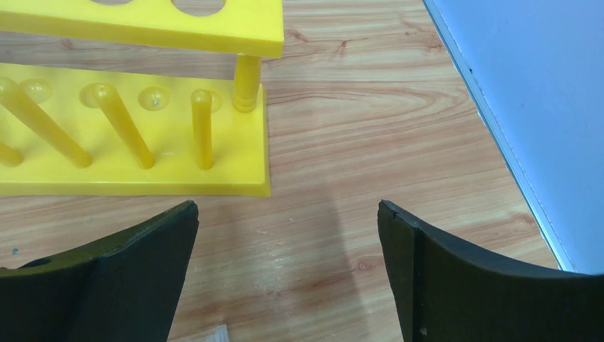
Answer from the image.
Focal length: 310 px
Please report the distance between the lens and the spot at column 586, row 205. 262 millimeters from the camera.
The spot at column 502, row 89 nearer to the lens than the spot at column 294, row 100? no
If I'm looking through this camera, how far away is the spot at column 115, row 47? Roughly 209 millimeters from the viewpoint.
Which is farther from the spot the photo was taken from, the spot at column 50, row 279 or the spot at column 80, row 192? That's the spot at column 80, row 192.
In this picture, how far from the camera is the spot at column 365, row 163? It's about 217 millimeters away.
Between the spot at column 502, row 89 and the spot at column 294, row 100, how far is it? Looks like 238 millimeters.
